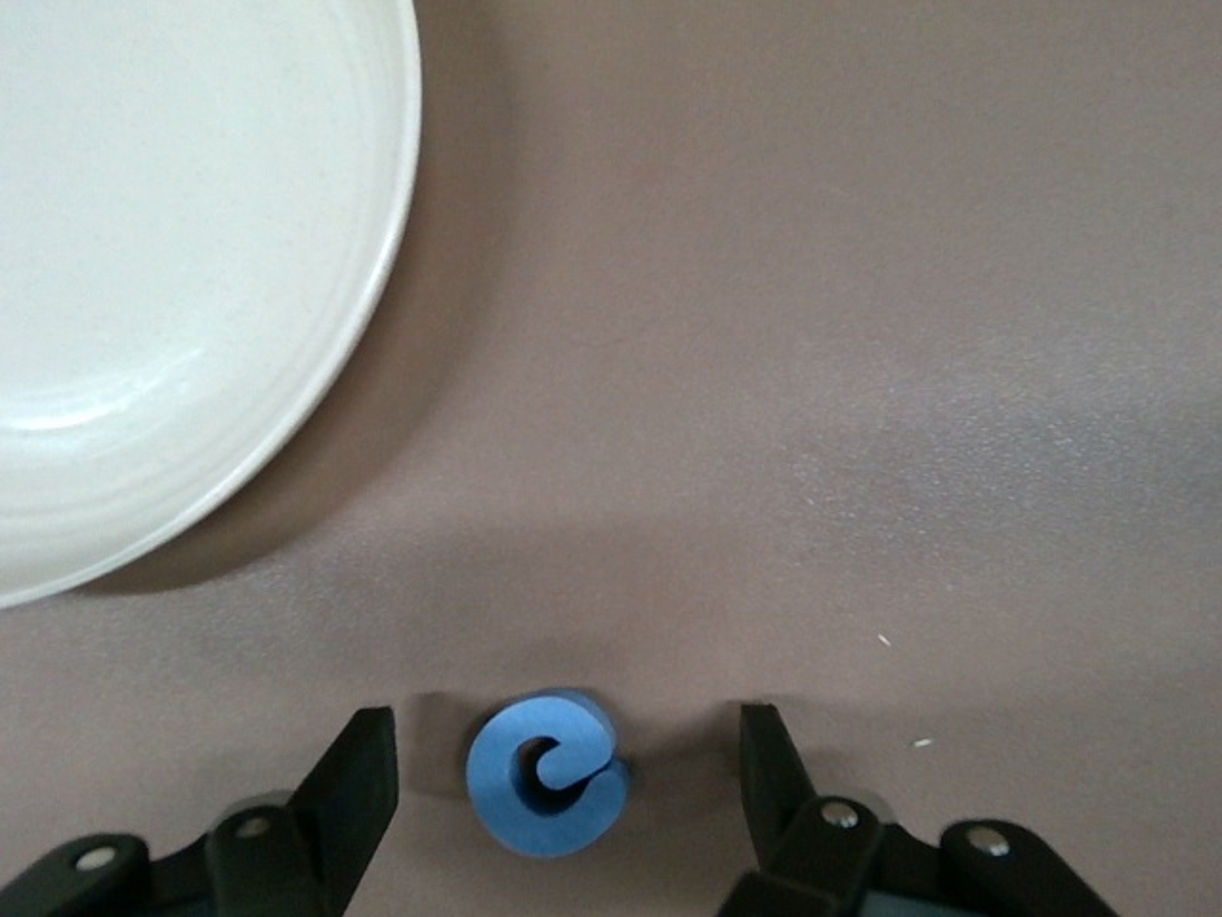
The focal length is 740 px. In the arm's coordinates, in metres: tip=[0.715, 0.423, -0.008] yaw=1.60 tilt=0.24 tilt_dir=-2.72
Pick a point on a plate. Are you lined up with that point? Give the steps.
Plate: pixel (210, 153)
Spot straight below the gripper: (566, 730)
Gap right in the image ≈ -0.084 m
Gap up in the image ≈ 0.135 m
Image right, in the arm's axes = (cos(yaw), sin(yaw)) = (cos(1.60), sin(1.60)) = (-0.029, 1.000)
Image up, in the arm's axes = (-sin(yaw), cos(yaw)) = (-1.000, -0.029)
Move = gap right × image right + gap up × image up = -0.084 × (-0.029, 1.000) + 0.135 × (-1.000, -0.029) = (-0.133, -0.088) m
Goal = tip + move = (0.715, 0.423) + (-0.133, -0.088) = (0.582, 0.335) m
Length of the move = √((-0.133)² + (-0.088)²) = 0.159 m
Lined up (within 0.02 m)? 0.159 ≥ 0.02, so no
